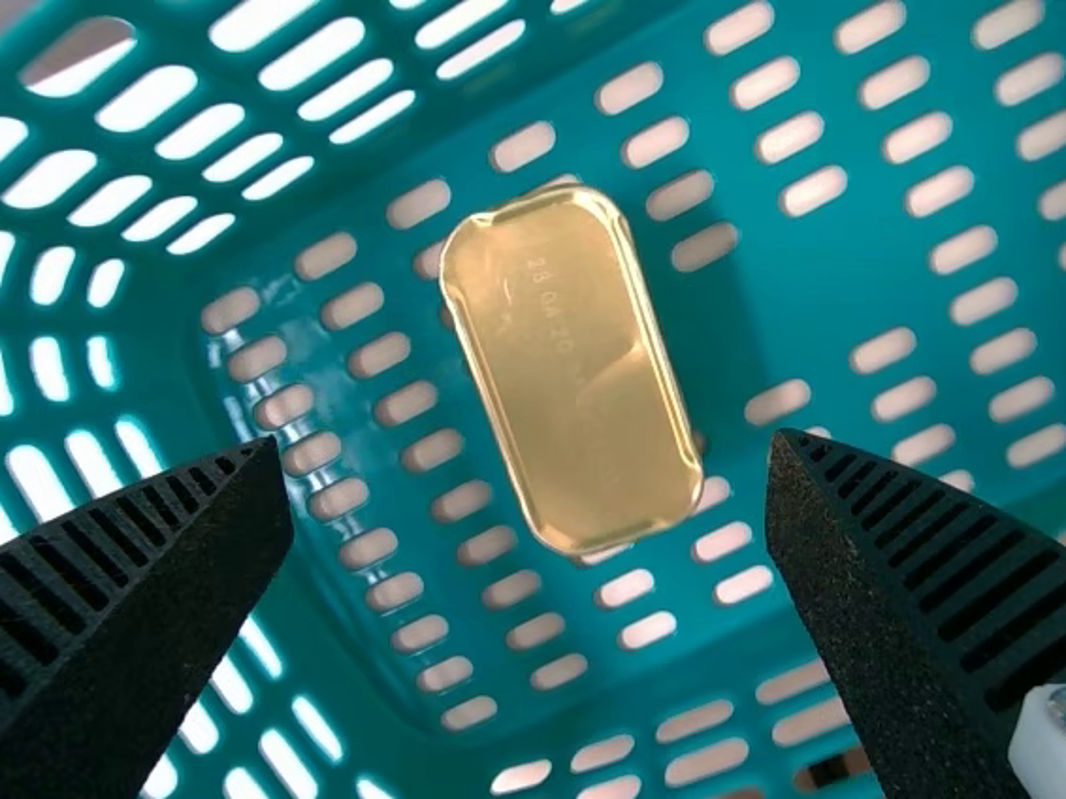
1. For my lab report, what is the width of the rectangular can located at (545, 293)?
about 47 mm
2. Need the rectangular can located at (545, 293)'s length.
about 89 mm
3. Which is closer: the basket located at (897, 206), the rectangular can located at (545, 293)?
the rectangular can
4. how far is it the rectangular can located at (545, 293) to the basket located at (897, 206)
about 112 mm
